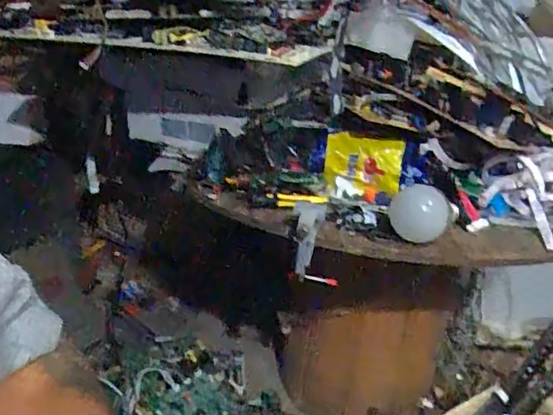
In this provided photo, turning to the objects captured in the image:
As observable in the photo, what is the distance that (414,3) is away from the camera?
78.0cm

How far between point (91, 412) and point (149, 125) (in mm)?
643

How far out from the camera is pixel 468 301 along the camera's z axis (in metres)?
1.15

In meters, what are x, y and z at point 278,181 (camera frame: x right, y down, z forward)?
(0.002, -0.033, 0.711)

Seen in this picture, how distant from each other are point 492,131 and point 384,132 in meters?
0.13

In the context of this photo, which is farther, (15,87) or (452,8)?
(15,87)

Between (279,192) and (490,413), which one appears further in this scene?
(490,413)

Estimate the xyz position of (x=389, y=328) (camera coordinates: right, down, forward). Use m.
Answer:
(0.214, 0.228, 1.061)

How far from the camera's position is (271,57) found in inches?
25.61

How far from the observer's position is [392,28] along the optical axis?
0.85 m

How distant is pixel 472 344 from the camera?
1.21 m

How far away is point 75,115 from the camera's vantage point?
1.05 m

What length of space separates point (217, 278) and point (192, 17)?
0.56 m

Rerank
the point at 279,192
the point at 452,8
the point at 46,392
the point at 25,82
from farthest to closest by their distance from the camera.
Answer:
the point at 25,82
the point at 452,8
the point at 279,192
the point at 46,392

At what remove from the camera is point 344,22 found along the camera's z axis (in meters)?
0.78

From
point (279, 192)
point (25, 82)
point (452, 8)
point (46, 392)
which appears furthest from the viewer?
point (25, 82)

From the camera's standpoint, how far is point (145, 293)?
1336 mm

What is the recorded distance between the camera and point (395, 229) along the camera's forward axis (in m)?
0.63

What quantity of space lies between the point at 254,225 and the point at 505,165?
0.32 meters

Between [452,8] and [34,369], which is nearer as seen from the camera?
[34,369]

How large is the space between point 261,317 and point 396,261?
0.59 m

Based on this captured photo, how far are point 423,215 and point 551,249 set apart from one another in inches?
6.15

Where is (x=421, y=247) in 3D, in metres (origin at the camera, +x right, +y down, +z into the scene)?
(0.159, 0.043, 0.610)
